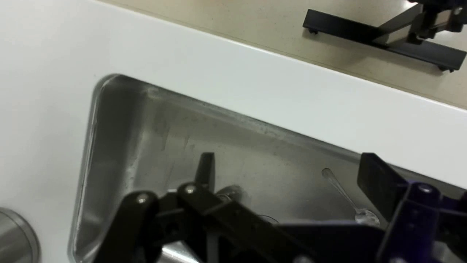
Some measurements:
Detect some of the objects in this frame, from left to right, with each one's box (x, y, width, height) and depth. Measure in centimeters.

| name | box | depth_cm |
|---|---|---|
| stainless steel container | [0, 208, 39, 55] | 50.2 |
| stainless steel sink | [70, 76, 317, 186] | 61.5 |
| black metal stand | [303, 8, 164, 64] | 103.1 |
| metal spoon | [322, 168, 58, 59] | 54.6 |

